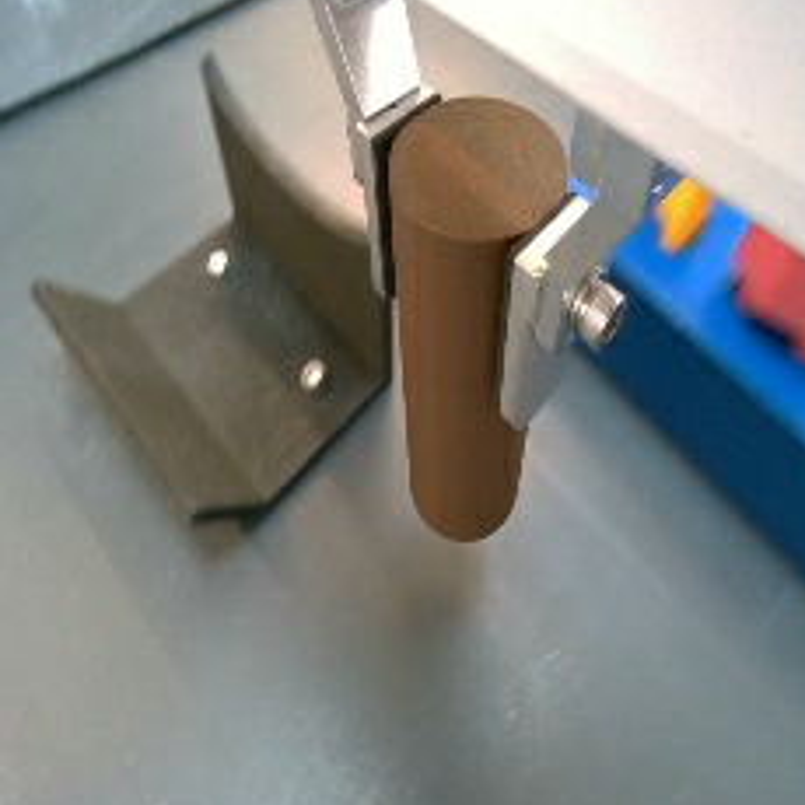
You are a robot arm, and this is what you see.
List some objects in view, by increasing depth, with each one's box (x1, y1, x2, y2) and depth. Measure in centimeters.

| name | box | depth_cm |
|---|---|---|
| yellow block | [654, 178, 714, 252] | 24.7 |
| black metal bracket | [32, 60, 392, 522] | 26.1 |

